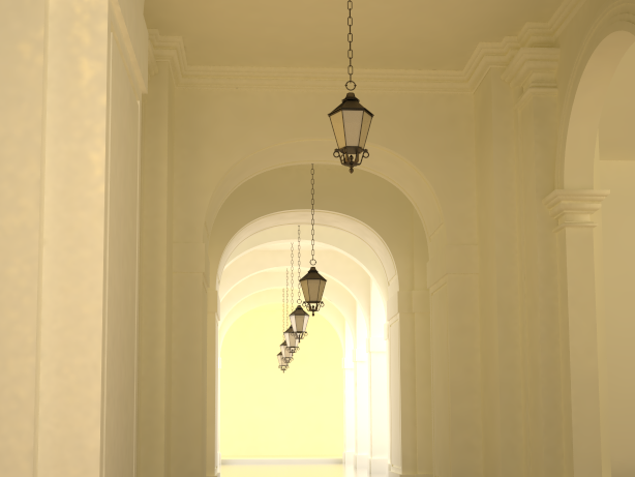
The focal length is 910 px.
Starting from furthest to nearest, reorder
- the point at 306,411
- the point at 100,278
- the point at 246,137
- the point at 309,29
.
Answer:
the point at 306,411
the point at 246,137
the point at 309,29
the point at 100,278

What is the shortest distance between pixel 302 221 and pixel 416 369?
13.2ft

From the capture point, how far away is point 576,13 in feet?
37.8

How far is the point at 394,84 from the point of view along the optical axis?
45.3 feet

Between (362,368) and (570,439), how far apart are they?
64.0 feet

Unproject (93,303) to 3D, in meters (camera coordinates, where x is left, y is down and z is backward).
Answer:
(1.12, 0.33, -4.51)

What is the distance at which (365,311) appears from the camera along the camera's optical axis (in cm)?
2690

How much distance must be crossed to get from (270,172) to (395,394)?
16.7 ft

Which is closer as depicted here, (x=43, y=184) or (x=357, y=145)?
(x=43, y=184)

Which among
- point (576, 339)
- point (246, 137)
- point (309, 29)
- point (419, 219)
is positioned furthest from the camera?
point (419, 219)

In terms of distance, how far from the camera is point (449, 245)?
13.4 metres

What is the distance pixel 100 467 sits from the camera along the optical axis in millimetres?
4373

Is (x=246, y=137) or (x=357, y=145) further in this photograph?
(x=246, y=137)

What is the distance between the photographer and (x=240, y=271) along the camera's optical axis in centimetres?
2690

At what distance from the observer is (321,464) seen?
3275 cm

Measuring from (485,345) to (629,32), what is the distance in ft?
15.6

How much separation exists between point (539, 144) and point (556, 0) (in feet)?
5.77

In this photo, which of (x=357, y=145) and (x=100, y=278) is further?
(x=357, y=145)

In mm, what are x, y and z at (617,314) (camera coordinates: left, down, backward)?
(-5998, 1513, -18080)

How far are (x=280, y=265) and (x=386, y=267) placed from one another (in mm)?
8451

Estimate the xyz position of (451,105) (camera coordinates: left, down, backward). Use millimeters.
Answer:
(-2011, -1983, -13928)

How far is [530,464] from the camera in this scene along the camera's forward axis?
38.4ft

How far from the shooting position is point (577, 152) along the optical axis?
11.5 meters
